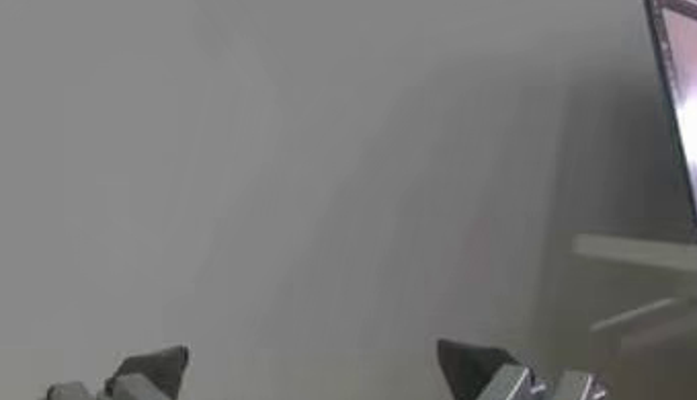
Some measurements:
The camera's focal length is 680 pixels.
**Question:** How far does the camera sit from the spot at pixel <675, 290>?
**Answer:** 55.9 centimetres

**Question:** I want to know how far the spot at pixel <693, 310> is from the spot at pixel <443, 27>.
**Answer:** 30.8 centimetres

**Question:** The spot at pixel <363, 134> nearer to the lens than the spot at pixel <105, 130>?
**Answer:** no

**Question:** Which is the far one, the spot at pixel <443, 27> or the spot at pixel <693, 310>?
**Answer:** the spot at pixel <443, 27>

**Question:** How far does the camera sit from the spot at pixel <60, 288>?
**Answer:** 49.7 centimetres

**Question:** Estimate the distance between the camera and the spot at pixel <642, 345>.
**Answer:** 55.2 centimetres

